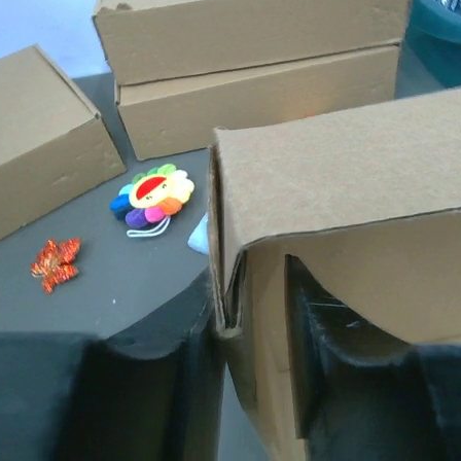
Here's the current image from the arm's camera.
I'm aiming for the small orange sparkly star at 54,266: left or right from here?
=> left
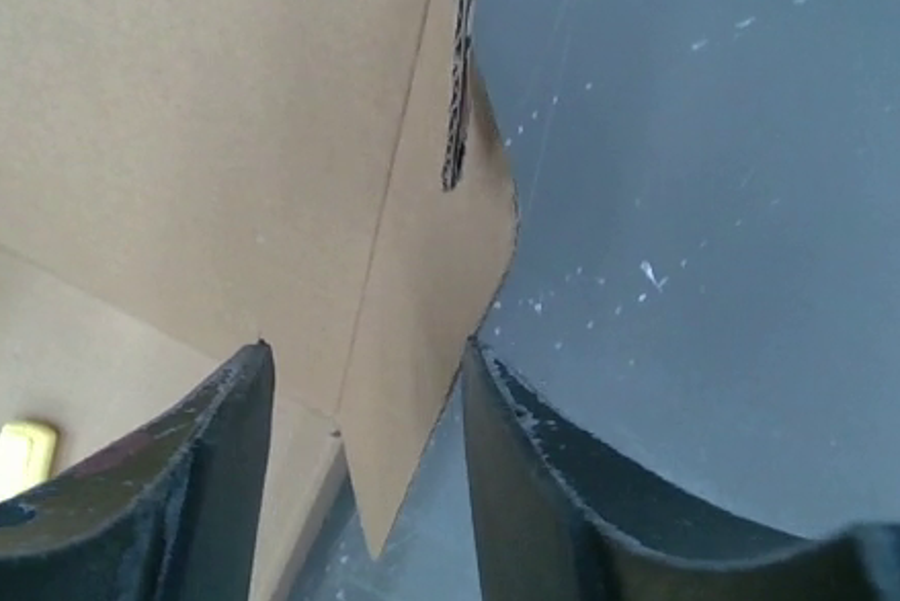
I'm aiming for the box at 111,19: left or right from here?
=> left
